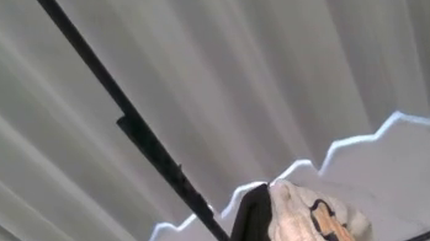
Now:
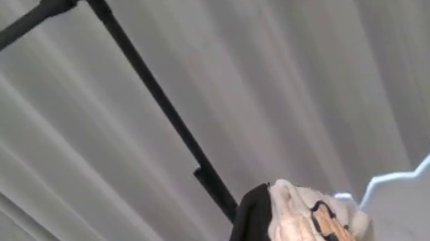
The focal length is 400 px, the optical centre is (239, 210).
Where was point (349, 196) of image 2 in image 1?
[309, 162]
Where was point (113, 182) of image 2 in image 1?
[51, 155]
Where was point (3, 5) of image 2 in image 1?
out of view
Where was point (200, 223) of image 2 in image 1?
[151, 197]
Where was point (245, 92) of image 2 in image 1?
[191, 49]
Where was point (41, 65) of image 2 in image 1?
out of view
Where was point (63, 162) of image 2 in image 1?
out of view
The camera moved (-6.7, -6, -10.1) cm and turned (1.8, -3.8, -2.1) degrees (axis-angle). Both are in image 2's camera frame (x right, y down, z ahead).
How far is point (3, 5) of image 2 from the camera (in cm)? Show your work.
In image 1: out of view, so can't triangulate
Depth by eye ≈ 106.7 cm
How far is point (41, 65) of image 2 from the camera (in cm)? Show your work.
In image 1: out of view, so can't triangulate
Depth by eye ≈ 118.8 cm
